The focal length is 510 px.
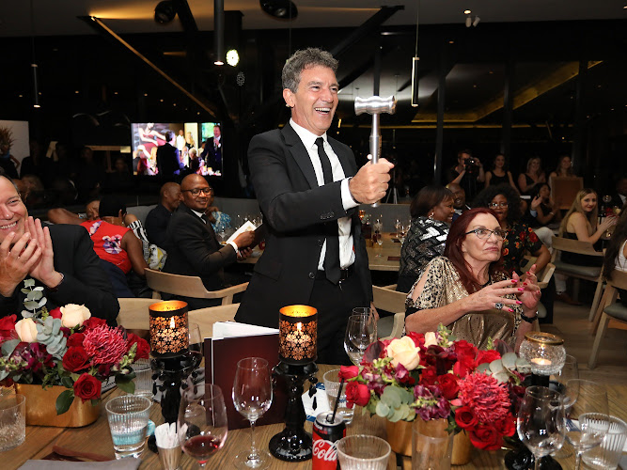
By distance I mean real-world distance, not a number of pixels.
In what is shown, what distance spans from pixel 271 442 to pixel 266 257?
2.60ft

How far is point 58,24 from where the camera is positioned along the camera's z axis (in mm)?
8387

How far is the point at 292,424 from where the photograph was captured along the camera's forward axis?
50.1 inches

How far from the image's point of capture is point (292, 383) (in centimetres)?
126

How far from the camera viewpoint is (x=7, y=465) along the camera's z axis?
3.97 ft

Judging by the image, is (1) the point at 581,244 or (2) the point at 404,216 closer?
(1) the point at 581,244

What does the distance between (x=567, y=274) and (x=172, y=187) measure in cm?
424

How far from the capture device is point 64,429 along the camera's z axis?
4.53 ft

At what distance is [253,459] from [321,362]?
2.81ft

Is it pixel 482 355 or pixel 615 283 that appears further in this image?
pixel 615 283

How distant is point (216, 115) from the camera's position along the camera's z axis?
8.74m

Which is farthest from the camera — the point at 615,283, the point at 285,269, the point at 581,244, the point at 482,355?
the point at 581,244

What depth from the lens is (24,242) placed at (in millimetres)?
1707

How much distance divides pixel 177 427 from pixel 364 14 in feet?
24.8

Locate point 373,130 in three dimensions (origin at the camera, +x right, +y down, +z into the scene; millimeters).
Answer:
(156, -271, 1331)

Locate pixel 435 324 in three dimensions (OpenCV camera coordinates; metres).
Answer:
(0.51, 0.37, 2.13)

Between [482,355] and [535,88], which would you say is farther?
[535,88]

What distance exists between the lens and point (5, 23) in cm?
824

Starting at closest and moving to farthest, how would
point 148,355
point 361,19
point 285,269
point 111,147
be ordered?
point 148,355 → point 285,269 → point 361,19 → point 111,147

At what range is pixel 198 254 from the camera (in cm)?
369

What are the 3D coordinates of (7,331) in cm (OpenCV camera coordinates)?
(-82, 26, 137)

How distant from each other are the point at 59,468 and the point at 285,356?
560 millimetres

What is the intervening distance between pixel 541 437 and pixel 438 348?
281 mm
